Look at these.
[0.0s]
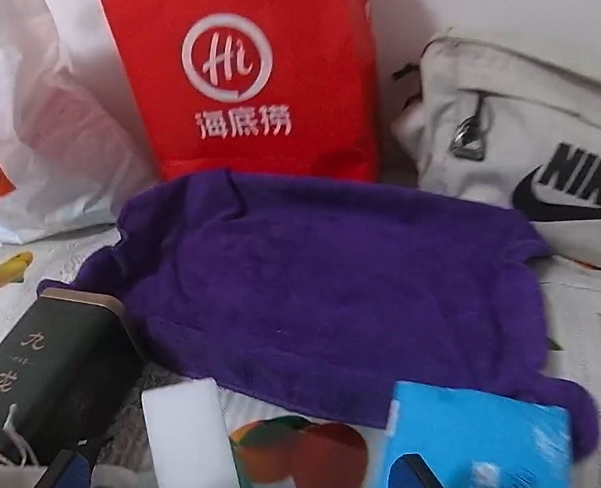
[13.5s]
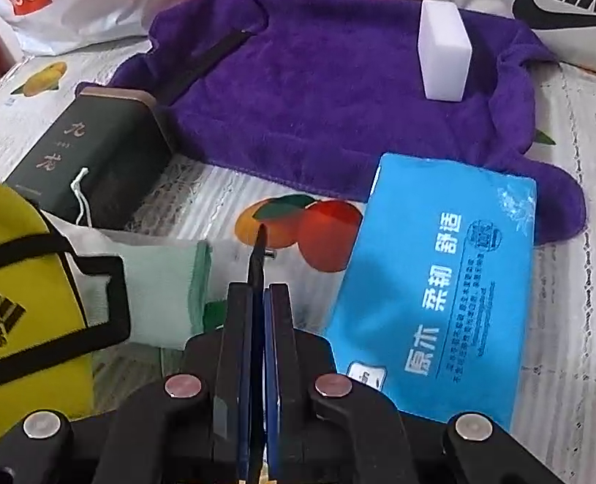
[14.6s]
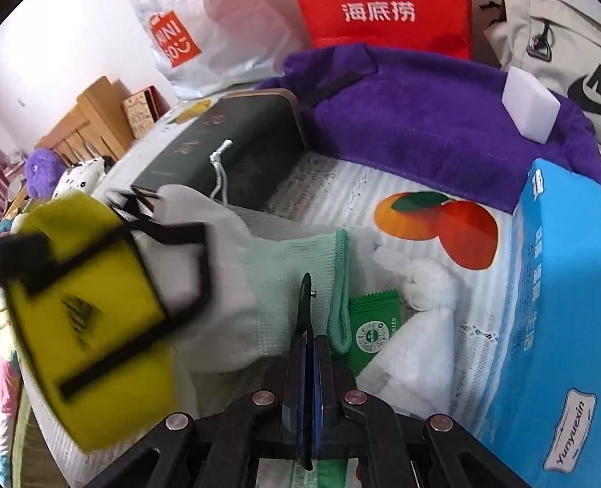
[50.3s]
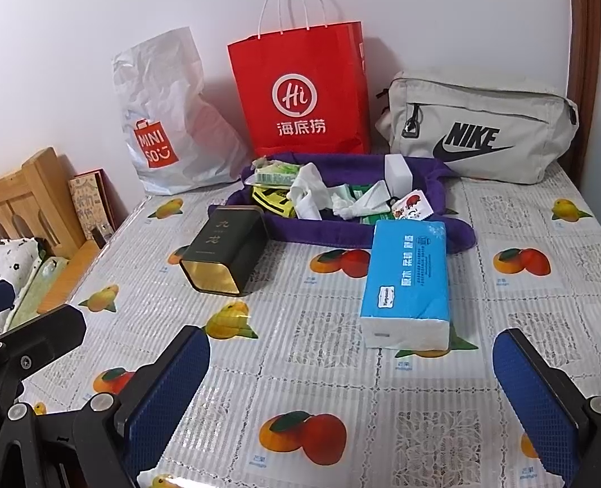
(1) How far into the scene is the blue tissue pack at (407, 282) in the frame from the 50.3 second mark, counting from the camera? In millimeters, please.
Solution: Around 335 millimetres.
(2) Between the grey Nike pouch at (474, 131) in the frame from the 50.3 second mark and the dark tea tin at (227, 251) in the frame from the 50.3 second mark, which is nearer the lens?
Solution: The dark tea tin.
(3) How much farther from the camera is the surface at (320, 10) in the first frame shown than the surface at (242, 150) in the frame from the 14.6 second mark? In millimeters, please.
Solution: 144 millimetres.
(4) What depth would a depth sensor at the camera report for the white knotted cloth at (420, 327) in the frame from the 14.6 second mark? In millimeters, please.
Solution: Around 108 millimetres.
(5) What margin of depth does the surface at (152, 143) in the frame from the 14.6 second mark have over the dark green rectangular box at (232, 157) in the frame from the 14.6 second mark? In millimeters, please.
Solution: Around 202 millimetres.
